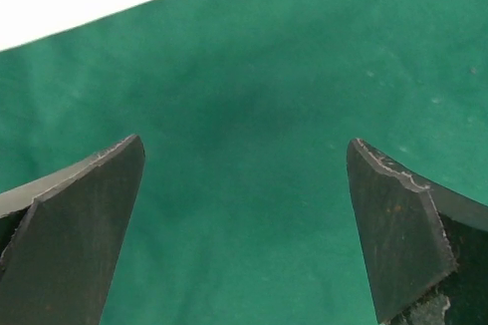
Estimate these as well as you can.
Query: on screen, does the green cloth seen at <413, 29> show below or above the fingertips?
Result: Above.
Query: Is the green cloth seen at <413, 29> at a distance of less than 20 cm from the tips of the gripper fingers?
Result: Yes.
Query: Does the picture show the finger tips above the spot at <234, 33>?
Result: No.
